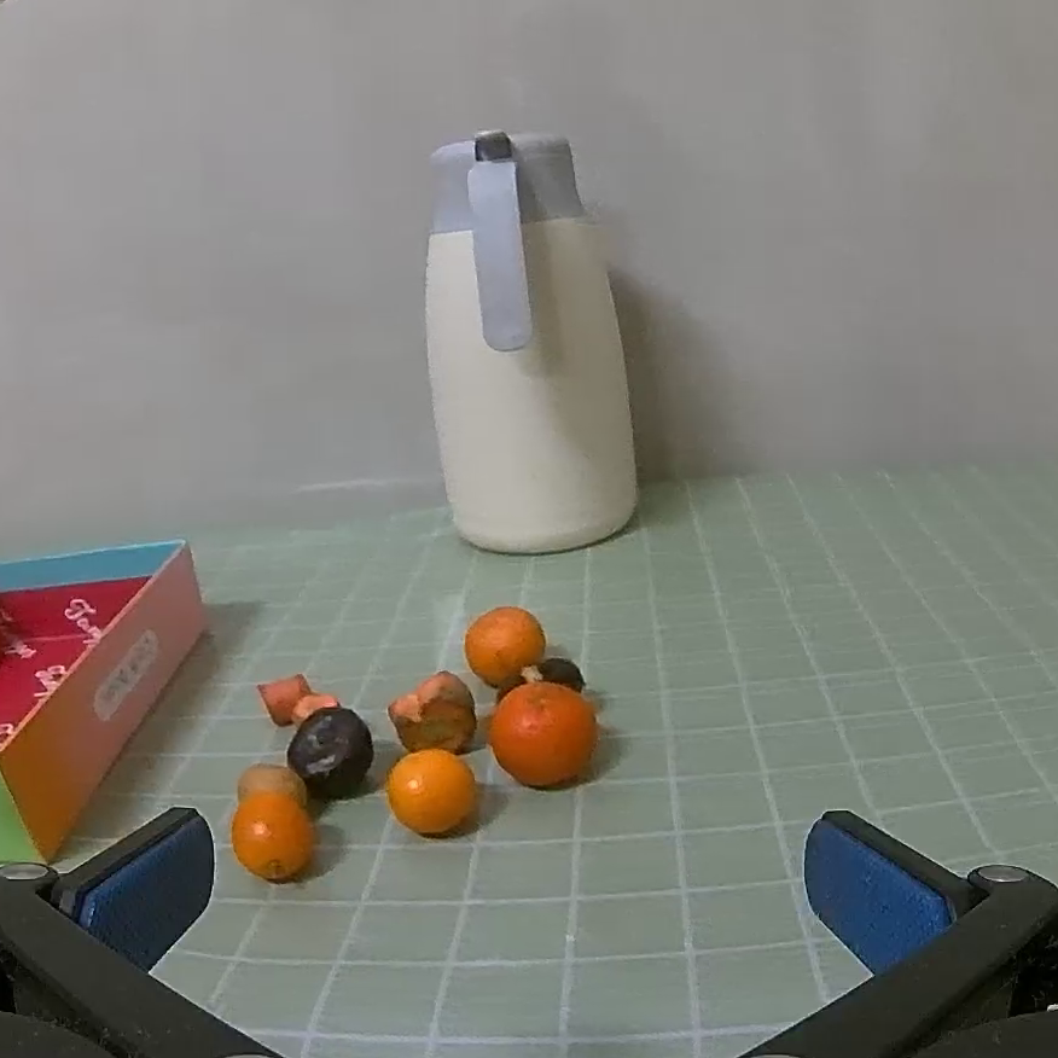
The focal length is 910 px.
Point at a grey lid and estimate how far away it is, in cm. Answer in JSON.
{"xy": [544, 161], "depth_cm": 50.0}
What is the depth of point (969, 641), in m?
0.411
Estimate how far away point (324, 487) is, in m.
0.743
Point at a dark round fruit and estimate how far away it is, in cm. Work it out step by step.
Location: (329, 755)
Edges: (307, 718), (360, 787)
Apparent size = sqrt((360 - 307)^2 + (787 - 718)^2) = 87 px
Physical size: about 3.6 cm
Distance = focal length * physical size / apparent size = 910 * 3.6 / 87 = 37.7 cm
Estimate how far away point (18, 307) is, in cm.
70.8
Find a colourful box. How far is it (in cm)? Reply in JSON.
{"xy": [53, 640], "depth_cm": 54.3}
